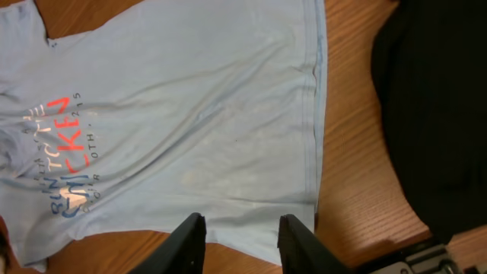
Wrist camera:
end effector tip to the fabric at (163, 106) distance ... 34.6 centimetres
